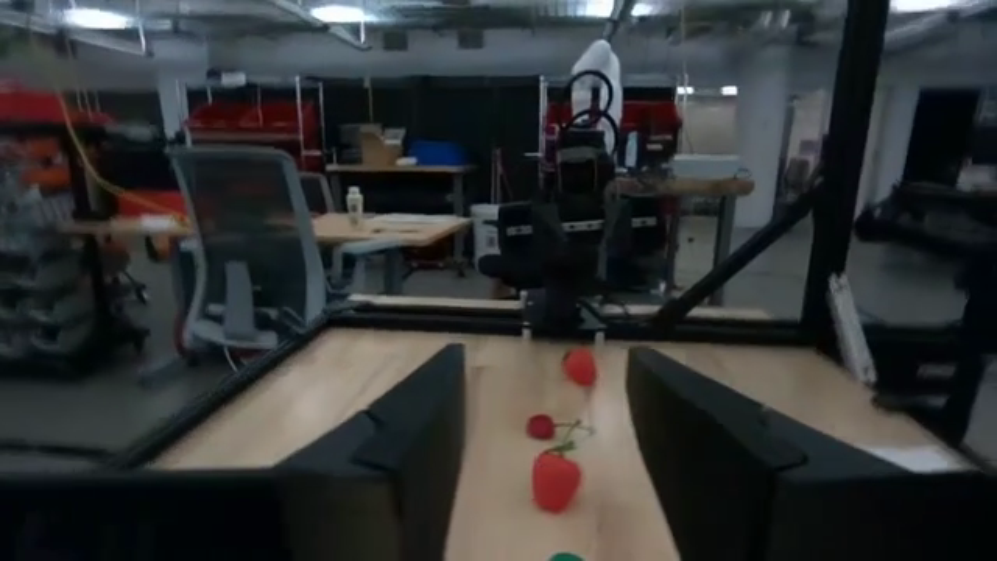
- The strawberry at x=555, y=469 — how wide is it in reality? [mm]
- Around 36 mm
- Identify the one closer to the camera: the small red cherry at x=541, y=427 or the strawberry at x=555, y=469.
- The strawberry
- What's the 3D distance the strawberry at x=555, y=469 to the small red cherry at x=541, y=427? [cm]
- Around 10 cm
